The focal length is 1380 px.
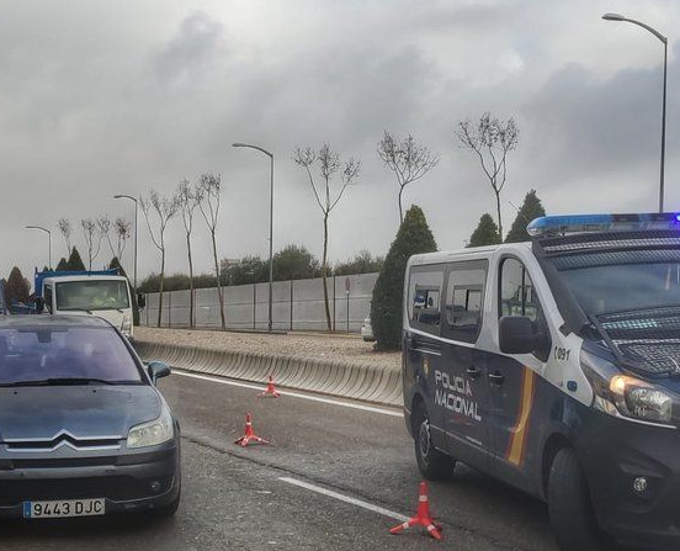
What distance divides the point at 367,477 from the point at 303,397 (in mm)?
10979

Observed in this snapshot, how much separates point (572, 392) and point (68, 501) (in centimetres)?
351

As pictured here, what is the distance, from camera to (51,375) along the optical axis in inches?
415

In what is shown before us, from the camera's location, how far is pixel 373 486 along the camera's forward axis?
1165 cm

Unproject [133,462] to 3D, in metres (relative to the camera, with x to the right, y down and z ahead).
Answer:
(-1.39, 1.26, 9.42)

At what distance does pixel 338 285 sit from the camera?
61120 mm

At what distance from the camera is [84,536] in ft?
31.4

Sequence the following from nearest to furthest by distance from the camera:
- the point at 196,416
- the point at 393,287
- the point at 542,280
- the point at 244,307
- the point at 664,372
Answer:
the point at 664,372
the point at 542,280
the point at 196,416
the point at 393,287
the point at 244,307

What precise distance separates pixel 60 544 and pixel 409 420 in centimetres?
382

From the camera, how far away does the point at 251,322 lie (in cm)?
7417

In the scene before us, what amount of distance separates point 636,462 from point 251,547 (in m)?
2.83

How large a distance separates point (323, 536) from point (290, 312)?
5883cm

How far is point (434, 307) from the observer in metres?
11.2

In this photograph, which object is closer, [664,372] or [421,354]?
[664,372]

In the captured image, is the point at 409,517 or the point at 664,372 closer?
the point at 664,372

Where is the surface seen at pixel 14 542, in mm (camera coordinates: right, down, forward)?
(-2170, 1785, 9363)

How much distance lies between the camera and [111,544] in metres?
9.25

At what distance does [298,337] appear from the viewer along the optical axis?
5596cm

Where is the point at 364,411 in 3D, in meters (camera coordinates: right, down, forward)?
(0.35, 1.95, 19.91)

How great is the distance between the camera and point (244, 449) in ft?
48.5

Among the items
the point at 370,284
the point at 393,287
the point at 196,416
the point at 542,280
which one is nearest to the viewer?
the point at 542,280

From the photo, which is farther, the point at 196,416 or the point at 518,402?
the point at 196,416

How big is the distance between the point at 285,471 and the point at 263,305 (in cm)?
6010
